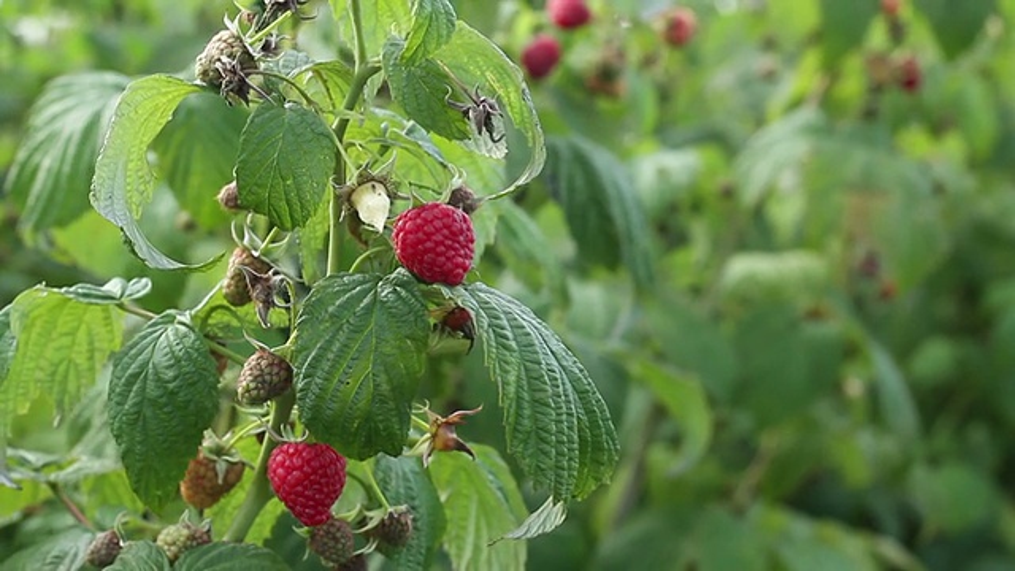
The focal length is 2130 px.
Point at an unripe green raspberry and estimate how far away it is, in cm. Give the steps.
Pixel: (238, 278)
Edge pixels: (230, 303), (251, 252)
Size in the image = √((251 − 230)² + (303 − 252)²) = 55 px
Actual size ≈ 1.4 cm
Distance = focal length × actual size ÷ size in the image = 2130 × 1.4 ÷ 55 = 54.2 cm
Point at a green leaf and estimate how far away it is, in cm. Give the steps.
Pixel: (543, 397)
Edge pixels: (481, 283), (593, 489)
Size in the image = √((593 − 481)² + (489 − 283)²) = 234 px
Actual size ≈ 5.9 cm
Distance = focal length × actual size ÷ size in the image = 2130 × 5.9 ÷ 234 = 53.7 cm
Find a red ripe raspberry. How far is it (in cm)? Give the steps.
Pixel: (306, 479)
Edge pixels: (289, 443), (327, 519)
Size in the image = √((327 − 289)² + (519 − 443)²) = 85 px
Actual size ≈ 2.2 cm
Distance = focal length × actual size ÷ size in the image = 2130 × 2.2 ÷ 85 = 55.1 cm
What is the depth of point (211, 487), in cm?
58.8
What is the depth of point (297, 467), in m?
0.542
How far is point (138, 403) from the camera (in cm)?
55.7
